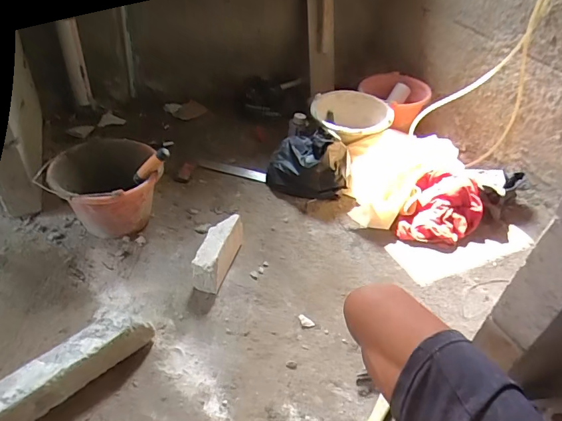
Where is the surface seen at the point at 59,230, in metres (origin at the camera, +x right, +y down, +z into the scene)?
(-0.558, 0.051, 1.011)

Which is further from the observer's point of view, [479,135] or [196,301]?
[479,135]

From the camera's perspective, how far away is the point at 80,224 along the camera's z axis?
1.027 m

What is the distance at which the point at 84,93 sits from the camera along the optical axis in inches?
58.11

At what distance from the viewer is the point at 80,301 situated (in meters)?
0.852

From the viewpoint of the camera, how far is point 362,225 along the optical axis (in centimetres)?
110.0

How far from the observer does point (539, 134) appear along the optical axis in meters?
1.173

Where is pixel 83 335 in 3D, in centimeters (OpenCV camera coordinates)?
(-34.6, 21.9, 70.2)

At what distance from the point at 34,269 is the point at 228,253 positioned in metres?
0.449

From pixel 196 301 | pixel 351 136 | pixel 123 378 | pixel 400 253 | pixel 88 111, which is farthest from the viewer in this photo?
pixel 88 111

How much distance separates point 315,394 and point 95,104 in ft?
4.331

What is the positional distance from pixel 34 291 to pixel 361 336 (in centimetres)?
71.9

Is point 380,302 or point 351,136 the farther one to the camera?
point 351,136

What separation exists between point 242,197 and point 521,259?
0.772 metres

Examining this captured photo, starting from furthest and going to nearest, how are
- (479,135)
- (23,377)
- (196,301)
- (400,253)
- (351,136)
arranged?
1. (479,135)
2. (351,136)
3. (400,253)
4. (196,301)
5. (23,377)

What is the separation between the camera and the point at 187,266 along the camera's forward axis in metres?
0.954

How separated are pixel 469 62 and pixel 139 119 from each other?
3.830 ft

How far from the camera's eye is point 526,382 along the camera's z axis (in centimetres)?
76.1

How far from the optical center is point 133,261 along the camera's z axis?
95.2 centimetres

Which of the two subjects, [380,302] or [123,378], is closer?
[380,302]

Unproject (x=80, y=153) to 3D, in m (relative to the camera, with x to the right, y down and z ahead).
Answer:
(-0.497, -0.142, 0.992)

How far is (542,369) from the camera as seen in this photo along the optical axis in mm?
789

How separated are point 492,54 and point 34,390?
144.2cm
